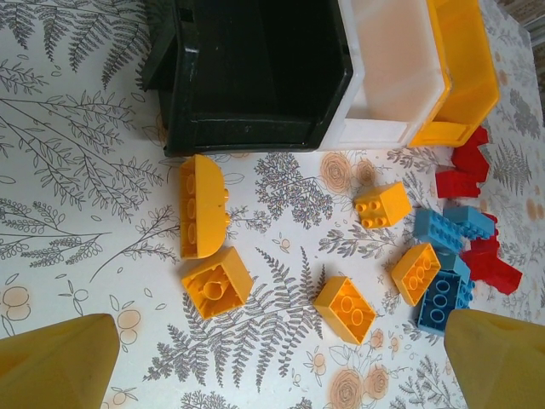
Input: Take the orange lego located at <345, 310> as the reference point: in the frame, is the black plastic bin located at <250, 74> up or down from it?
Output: up
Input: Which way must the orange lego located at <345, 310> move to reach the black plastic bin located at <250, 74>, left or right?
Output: left
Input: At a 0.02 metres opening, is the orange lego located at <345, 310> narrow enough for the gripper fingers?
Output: nope
